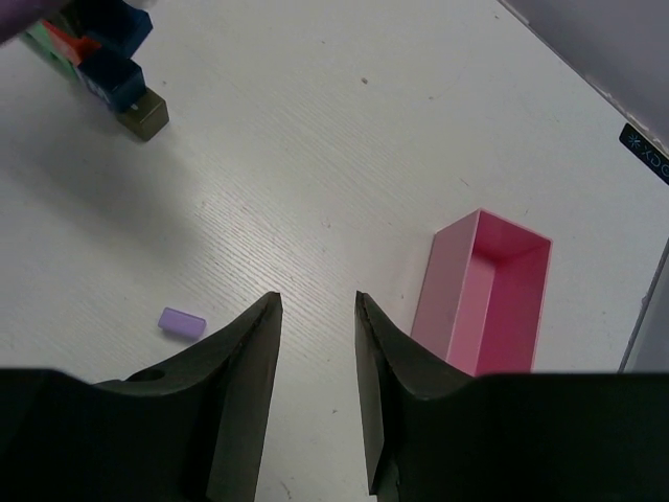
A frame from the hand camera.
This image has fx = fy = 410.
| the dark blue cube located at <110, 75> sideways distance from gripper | 15.0 cm left |
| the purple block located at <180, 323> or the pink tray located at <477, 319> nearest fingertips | the purple block |
